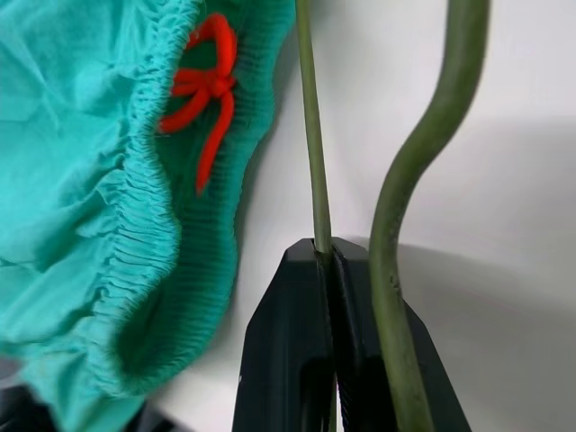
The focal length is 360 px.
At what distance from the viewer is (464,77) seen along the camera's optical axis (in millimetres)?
48

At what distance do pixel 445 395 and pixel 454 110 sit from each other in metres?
0.045

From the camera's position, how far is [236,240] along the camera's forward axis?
0.123 metres

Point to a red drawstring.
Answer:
(209, 90)

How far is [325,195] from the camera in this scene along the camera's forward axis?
0.277 ft

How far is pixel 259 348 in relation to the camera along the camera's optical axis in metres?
0.062

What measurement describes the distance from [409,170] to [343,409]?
47 mm

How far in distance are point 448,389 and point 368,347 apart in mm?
14

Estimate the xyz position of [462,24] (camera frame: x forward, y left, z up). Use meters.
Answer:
(0.046, -0.023, 0.025)

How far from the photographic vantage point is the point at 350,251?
0.078 m

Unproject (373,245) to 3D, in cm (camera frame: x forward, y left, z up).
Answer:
(5.8, -1.5, -0.5)

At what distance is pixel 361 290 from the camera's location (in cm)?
6.6

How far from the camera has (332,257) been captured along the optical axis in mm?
81

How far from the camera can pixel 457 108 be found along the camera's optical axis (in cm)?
4.9

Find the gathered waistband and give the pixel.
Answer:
(136, 207)
